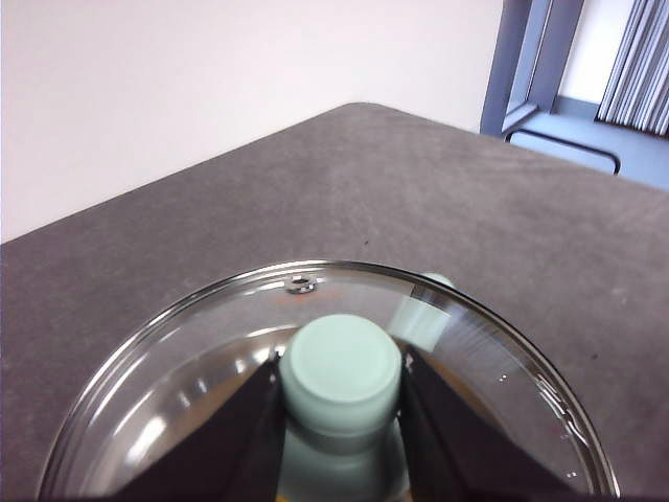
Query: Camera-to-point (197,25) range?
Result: 58.0 centimeters
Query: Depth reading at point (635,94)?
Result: 283.6 centimeters
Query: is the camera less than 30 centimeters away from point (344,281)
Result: Yep
